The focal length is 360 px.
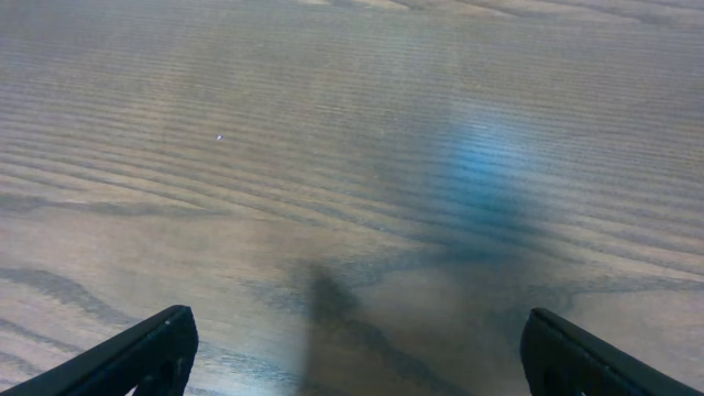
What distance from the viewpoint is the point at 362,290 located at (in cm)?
17.8

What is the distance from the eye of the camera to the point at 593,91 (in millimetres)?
219

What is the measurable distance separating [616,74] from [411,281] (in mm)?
188

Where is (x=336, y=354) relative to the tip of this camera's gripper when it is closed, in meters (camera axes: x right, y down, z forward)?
(-0.008, 0.039, 0.071)

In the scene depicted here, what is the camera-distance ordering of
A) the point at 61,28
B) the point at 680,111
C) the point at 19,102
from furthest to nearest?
1. the point at 61,28
2. the point at 19,102
3. the point at 680,111

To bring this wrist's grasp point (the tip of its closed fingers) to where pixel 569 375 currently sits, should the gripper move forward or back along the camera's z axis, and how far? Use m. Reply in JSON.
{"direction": "back", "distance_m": 0.019}

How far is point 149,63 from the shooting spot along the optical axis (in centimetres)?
26.0

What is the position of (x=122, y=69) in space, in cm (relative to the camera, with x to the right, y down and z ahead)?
(-17.1, -9.5, 25.9)

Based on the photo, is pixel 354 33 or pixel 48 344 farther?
pixel 354 33

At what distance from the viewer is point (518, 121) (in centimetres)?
21.4

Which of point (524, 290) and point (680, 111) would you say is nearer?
point (524, 290)

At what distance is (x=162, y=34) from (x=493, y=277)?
11.42 inches

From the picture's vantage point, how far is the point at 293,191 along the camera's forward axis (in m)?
0.205

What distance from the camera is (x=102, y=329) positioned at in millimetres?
179

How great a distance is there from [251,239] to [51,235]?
0.119 m

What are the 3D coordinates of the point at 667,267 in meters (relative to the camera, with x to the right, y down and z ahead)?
(0.151, 0.033, 0.171)

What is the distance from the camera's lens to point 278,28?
0.266m

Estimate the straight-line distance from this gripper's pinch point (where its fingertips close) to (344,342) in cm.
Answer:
8.1

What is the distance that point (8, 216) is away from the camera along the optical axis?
21.2 centimetres

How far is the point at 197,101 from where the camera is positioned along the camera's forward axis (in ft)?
0.788

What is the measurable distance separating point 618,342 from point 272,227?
0.575ft

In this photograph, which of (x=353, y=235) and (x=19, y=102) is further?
(x=19, y=102)

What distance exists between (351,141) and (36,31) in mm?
282

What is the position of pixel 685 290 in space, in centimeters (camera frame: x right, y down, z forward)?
(15.5, 4.3, 16.6)

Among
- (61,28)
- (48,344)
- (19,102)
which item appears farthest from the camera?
(61,28)

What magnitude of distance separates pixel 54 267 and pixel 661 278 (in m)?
0.314

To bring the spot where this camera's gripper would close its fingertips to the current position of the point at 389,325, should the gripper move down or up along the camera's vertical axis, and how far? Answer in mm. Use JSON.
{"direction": "down", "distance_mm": 27}
